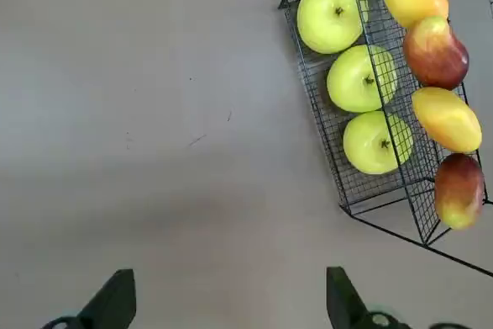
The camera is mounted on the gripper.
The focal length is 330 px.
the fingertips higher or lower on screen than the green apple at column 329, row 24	lower
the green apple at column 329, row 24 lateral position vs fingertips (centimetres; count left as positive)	-12.5
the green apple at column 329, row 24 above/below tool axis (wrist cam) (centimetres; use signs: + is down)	-21.2
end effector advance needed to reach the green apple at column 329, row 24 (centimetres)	36.0
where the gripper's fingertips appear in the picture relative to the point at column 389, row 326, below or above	above
